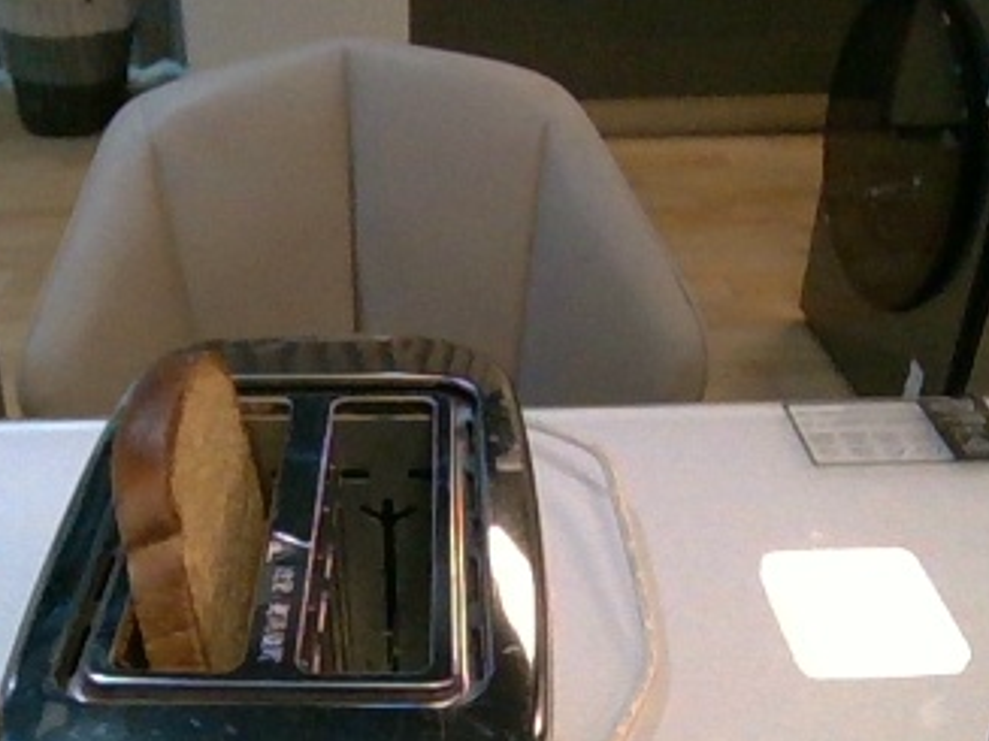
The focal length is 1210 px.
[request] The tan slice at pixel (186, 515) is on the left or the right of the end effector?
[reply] left
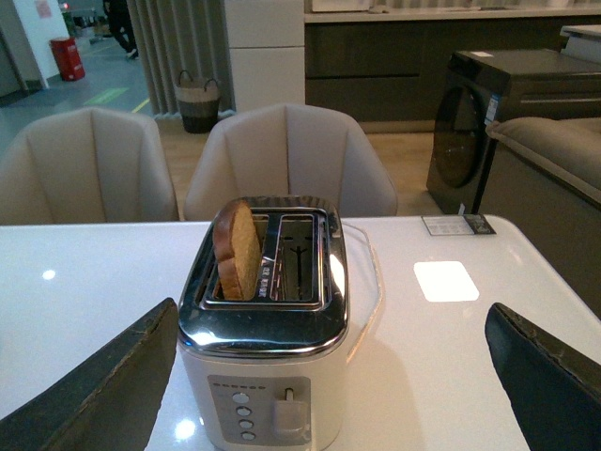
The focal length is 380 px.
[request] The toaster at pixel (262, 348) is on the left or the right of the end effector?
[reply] left
